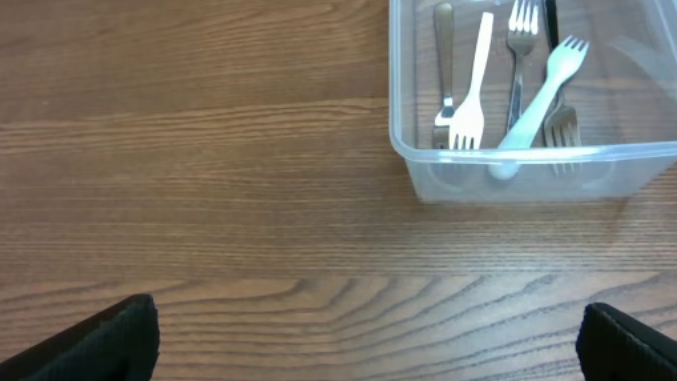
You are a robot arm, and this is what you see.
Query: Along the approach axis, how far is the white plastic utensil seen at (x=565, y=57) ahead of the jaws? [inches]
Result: About 11.7 inches, forward only.
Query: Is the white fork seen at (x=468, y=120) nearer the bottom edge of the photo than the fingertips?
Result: No.
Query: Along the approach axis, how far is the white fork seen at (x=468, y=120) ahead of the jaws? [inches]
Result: About 10.6 inches, forward only.
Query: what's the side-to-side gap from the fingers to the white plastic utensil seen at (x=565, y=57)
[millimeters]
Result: 164 millimeters right or so.
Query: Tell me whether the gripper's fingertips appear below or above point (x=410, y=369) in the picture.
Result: In the picture, the gripper's fingertips are above point (x=410, y=369).
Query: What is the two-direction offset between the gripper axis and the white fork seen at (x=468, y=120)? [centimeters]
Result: You'd move 8.1 centimeters right and 5.3 centimeters down.
